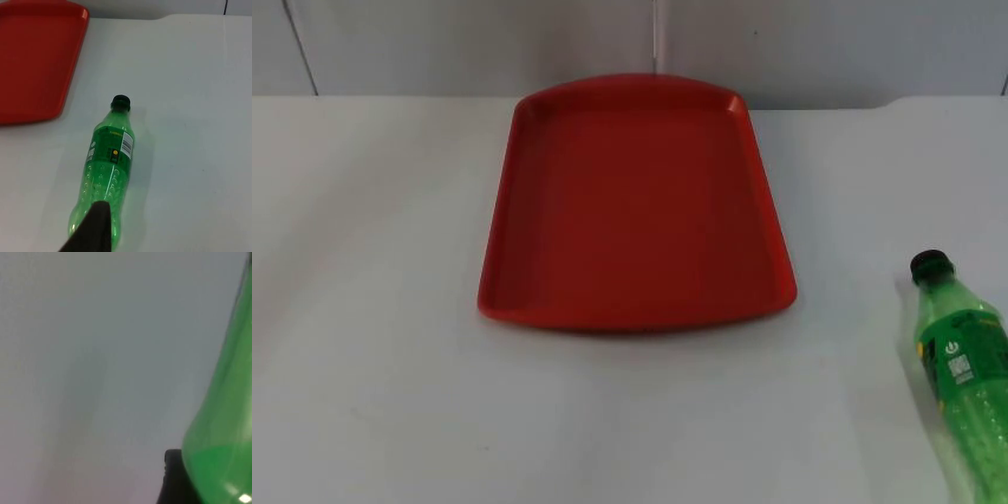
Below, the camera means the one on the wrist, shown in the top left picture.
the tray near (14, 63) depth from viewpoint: 641 millimetres.
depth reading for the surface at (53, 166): 474 millimetres.
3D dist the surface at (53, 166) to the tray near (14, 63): 272 millimetres.
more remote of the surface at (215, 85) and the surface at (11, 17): The surface at (11, 17).
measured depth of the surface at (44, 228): 410 millimetres.
